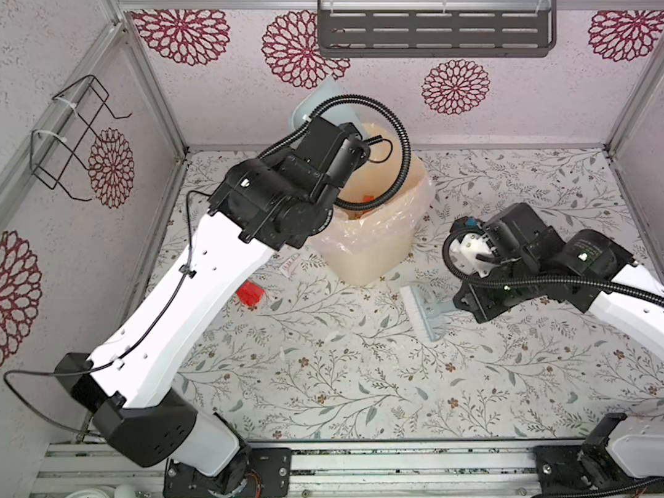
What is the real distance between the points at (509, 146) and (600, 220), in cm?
30.4
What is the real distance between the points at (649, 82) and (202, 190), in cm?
112.3
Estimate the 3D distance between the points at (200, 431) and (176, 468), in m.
0.297
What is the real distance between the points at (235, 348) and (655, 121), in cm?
109.1
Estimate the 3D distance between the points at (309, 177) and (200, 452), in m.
0.392
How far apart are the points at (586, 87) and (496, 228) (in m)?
0.739
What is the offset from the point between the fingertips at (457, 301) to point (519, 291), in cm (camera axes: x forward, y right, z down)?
-14.0, 5.7, -4.7
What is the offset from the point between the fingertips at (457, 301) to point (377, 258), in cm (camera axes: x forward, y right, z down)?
6.7, -13.0, -6.1
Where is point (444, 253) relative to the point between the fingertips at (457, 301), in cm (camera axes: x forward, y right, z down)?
-13.3, -4.0, -9.6
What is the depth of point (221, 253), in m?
0.418
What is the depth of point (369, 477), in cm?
76.0
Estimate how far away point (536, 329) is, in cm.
92.4
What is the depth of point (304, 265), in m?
1.011
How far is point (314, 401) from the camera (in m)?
0.830
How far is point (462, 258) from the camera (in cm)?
102.6
